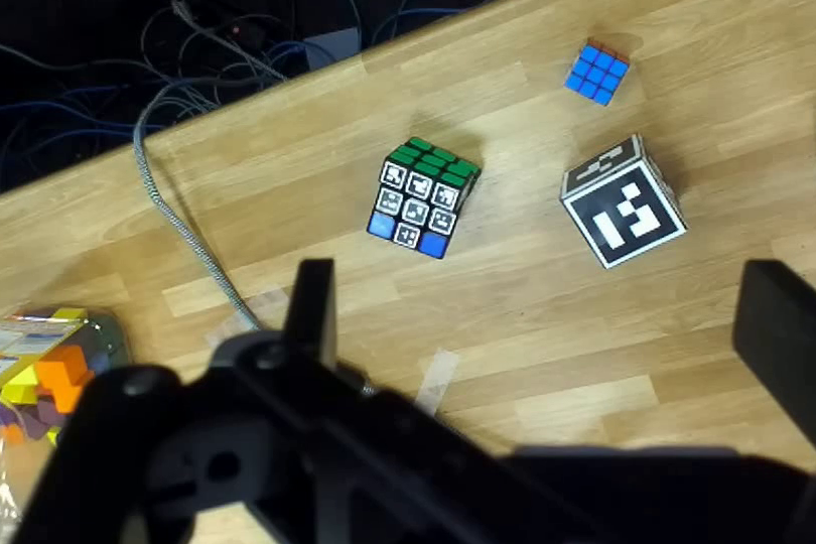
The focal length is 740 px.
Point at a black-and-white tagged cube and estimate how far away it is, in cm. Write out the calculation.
Location: (619, 199)
Endpoints: (578, 228), (663, 181)
Apparent size = √((663 - 578)² + (228 - 181)²) = 97 px
Physical size ≈ 5.8 cm
Depth = focal length · physical size / apparent size = 740 · 5.8 / 97 = 44.2 cm
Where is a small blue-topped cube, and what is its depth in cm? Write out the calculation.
Location: (600, 65)
Endpoints: (584, 95), (610, 49)
Apparent size = √((610 - 584)² + (95 - 49)²) = 53 px
Physical size ≈ 3.2 cm
Depth = focal length · physical size / apparent size = 740 · 3.2 / 53 = 44.7 cm
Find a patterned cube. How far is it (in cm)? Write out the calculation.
Location: (426, 176)
Endpoints: (399, 244), (440, 148)
Apparent size = √((440 - 399)² + (244 - 148)²) = 104 px
Physical size ≈ 7.4 cm
Depth = focal length · physical size / apparent size = 740 · 7.4 / 104 = 52.7 cm
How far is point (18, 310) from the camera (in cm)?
67.6
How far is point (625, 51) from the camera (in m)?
0.483
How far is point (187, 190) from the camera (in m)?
0.589
